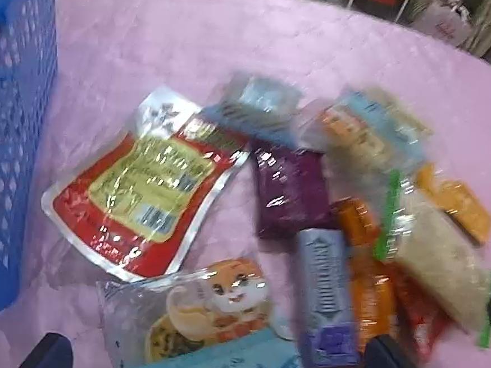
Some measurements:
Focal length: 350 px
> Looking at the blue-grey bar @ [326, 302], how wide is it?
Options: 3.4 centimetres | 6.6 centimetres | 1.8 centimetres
3.4 centimetres
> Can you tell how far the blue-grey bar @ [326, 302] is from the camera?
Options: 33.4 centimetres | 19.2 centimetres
19.2 centimetres
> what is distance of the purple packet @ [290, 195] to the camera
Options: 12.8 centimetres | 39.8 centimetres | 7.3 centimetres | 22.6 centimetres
22.6 centimetres
